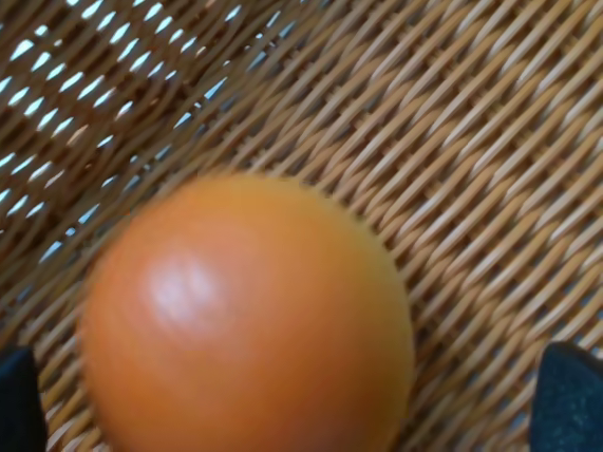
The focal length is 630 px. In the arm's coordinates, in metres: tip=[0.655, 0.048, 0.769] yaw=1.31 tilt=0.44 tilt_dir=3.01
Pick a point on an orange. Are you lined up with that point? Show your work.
Orange: pixel (243, 315)
Going straight down, the gripper lands at: (287, 366)
Offset right in the image ≈ -0.008 m
Offset up in the image ≈ 0.010 m
Image right, in the arm's axes = (cos(yaw), sin(yaw)) = (cos(1.31), sin(1.31)) = (0.258, 0.966)
Image up, in the arm's axes = (-sin(yaw), cos(yaw)) = (-0.966, 0.258)
Move = offset right × image right + offset up × image up = -0.008 × (0.258, 0.966) + 0.010 × (-0.966, 0.258) = (-0.012, -0.005) m
New position = tip + move = (0.655, 0.048) + (-0.012, -0.005) = (0.643, 0.043) m
Length of the move = √((-0.012)² + (-0.005)²) = 0.013 m
Lined up (within 0.02 m)? 0.013 < 0.02, so yes
